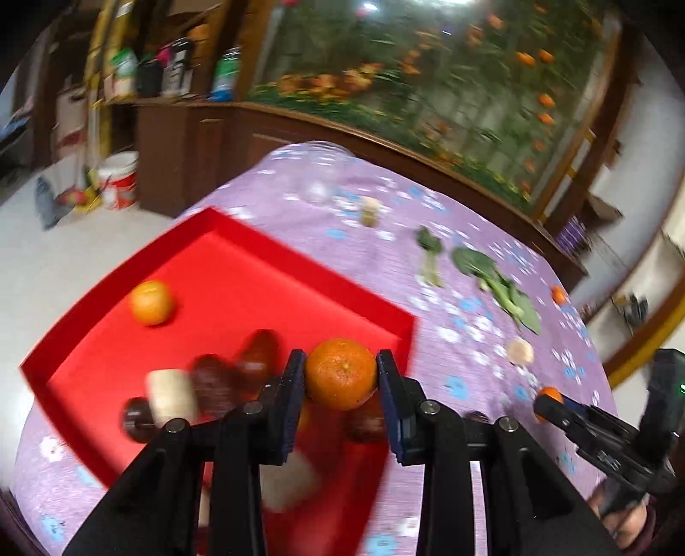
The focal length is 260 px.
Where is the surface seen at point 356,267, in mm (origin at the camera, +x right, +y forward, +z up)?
(17, 309, 24)

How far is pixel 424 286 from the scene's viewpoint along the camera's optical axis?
1.081ft

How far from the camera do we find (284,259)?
9.45 inches

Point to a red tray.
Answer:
[129,300]

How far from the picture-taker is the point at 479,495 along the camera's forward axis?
15.0 centimetres

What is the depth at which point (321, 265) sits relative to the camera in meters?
0.233

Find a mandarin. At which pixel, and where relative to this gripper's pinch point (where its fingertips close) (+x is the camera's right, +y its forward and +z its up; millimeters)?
(341,373), offset (0, -29, 1)

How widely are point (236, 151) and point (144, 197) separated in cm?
69.0

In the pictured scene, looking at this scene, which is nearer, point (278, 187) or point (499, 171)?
point (278, 187)

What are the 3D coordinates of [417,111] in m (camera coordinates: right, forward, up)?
(0.380, 1.064, 0.885)

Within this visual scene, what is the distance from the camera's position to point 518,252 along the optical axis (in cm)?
60.9

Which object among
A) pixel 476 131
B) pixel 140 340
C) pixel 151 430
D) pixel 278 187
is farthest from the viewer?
pixel 476 131

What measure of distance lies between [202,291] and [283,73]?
1.355 m

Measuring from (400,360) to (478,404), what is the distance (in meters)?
0.107

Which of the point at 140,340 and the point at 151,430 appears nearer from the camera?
the point at 151,430

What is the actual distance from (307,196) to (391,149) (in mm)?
963

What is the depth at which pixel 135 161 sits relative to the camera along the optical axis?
1.110m

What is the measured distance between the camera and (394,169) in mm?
1203

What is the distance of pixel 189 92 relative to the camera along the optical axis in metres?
0.988
